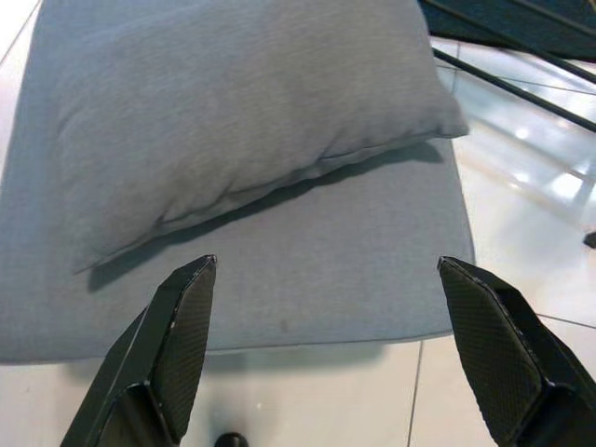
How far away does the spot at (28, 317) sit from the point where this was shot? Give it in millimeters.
373 millimeters

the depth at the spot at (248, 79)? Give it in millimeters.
329 millimeters

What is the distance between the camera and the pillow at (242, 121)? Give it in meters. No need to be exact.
0.32 meters

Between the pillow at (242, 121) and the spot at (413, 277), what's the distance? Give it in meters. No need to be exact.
0.23 meters

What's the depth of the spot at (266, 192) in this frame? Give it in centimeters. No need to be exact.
37 centimeters

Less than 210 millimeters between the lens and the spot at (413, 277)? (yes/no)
No

